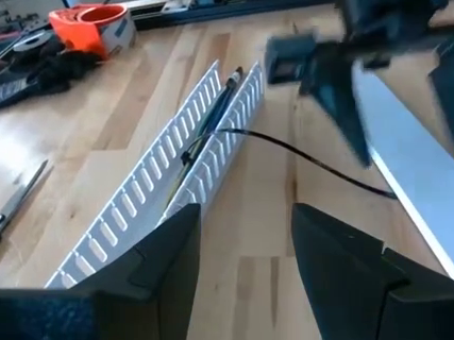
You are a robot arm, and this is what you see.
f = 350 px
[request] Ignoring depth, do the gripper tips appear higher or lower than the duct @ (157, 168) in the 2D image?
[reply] lower
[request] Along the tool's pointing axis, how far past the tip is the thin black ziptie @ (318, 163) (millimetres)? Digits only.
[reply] 183
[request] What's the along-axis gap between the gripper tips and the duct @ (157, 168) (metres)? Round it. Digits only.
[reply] 0.18
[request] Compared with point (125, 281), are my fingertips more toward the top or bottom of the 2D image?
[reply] top
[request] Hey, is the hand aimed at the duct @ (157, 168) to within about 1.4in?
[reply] no
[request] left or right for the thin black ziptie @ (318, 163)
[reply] right
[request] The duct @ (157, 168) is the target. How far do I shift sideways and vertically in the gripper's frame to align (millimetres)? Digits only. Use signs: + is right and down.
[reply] -58, 53
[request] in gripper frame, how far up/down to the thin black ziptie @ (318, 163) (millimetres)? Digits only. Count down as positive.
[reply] 49
